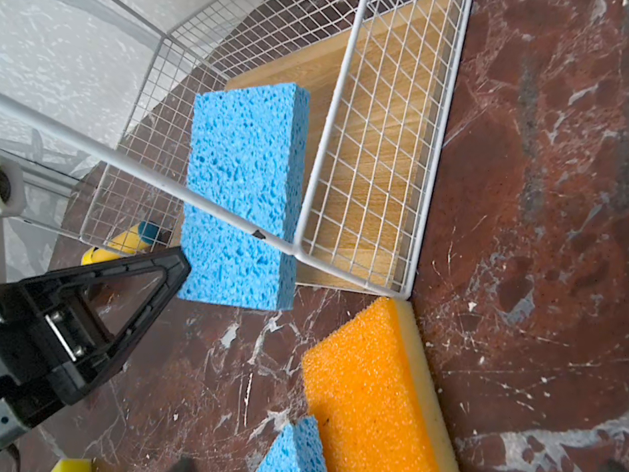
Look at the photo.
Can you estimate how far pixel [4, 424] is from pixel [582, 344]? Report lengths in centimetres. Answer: Approx. 25.9 cm.
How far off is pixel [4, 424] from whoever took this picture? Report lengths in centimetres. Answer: Approx. 23.6 cm.
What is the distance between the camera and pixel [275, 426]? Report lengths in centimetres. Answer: Approx. 29.3 cm.
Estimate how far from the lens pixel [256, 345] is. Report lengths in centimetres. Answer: Approx. 33.4 cm.
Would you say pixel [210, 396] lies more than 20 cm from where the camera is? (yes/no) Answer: Yes.
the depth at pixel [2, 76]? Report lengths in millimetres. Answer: Approx. 731 mm.
